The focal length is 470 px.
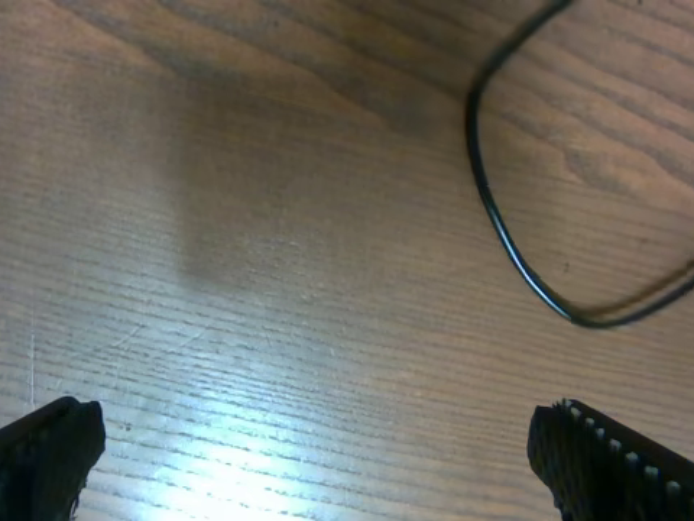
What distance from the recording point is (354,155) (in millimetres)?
186

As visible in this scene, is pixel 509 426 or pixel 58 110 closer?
pixel 58 110

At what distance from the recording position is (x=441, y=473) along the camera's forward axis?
0.691ft

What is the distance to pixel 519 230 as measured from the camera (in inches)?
8.02

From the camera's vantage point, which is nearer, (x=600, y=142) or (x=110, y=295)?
(x=110, y=295)

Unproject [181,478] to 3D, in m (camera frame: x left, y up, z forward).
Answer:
(0.068, -0.089, 0.188)

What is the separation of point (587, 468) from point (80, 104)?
18.5cm

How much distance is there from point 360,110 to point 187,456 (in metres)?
0.155

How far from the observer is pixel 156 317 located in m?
0.178

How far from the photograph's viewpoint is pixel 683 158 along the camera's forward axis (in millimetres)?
215

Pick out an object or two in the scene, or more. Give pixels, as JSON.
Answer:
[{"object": "black cable", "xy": [506, 246]}]

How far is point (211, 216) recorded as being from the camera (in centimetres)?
17.8

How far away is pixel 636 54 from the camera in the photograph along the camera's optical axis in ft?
0.672

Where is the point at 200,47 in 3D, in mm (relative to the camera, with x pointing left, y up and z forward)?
(54, 79, 170)

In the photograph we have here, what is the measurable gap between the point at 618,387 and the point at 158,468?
0.207m

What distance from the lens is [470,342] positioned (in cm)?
20.6

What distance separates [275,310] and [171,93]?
0.299ft

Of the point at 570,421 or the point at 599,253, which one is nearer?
the point at 570,421
